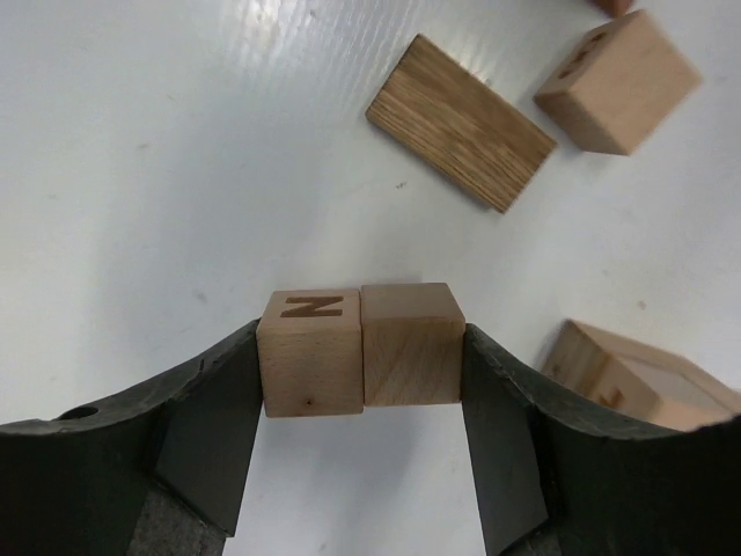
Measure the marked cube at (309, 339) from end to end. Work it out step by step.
Physical span ≈ 3.9 cm
Edge pixels: (308, 291), (311, 415)
Apparent span = sqrt((311 - 308)^2 + (415 - 291)^2) = 124 px
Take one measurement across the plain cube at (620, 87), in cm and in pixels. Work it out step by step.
Physical span ≈ 3.7 cm
Edge pixels: (579, 45), (658, 125)
Apparent span = sqrt((658 - 579)^2 + (125 - 45)^2) = 112 px
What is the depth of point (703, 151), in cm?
17.0
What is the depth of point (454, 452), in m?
0.206
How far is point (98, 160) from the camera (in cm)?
16.0
